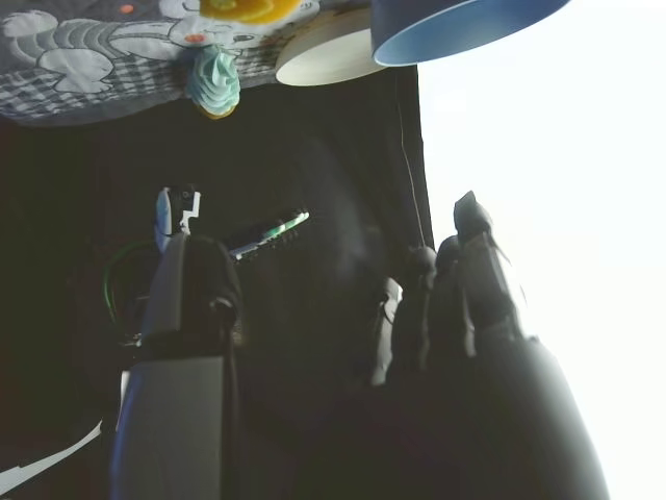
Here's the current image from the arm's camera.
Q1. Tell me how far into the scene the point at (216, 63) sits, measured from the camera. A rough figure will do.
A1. About 0.32 m from the camera.

